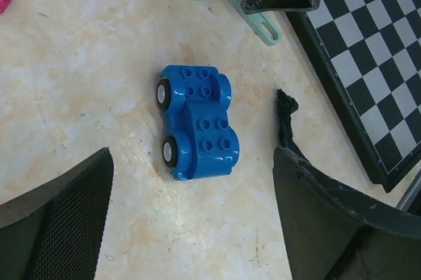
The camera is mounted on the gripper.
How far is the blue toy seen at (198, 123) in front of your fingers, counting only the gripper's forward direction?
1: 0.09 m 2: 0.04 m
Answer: 1
